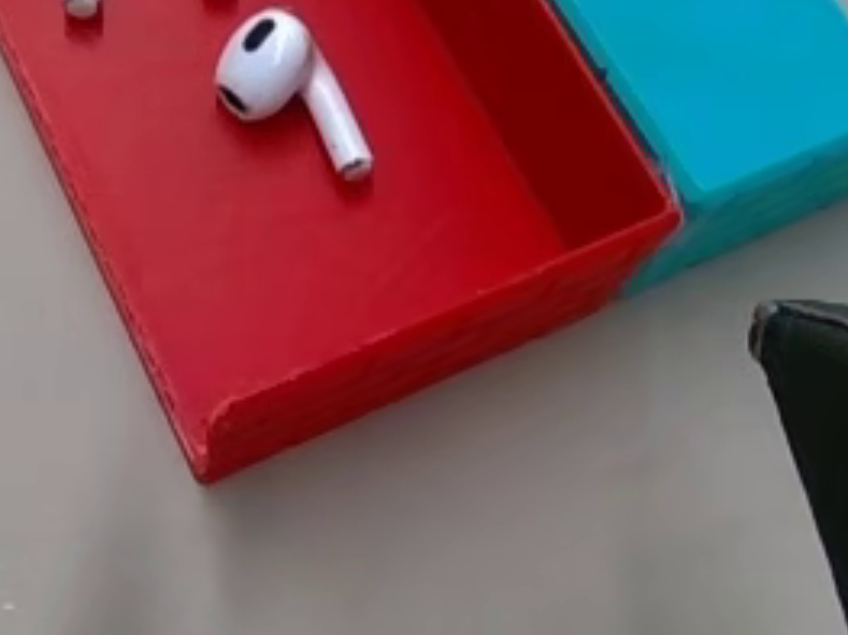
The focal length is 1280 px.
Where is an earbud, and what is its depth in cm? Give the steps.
Position in the image: (272, 62)
Opposite edges: (234, 36), (369, 170)
Apparent size = √((369 − 234)² + (170 − 36)²) = 190 px
Actual size ≈ 3.0 cm
Distance from the camera = focal length × actual size / apparent size = 1280 × 3.0 / 190 = 20.2 cm
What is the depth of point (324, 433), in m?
0.189
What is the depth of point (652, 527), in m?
0.188
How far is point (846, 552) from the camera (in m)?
0.092
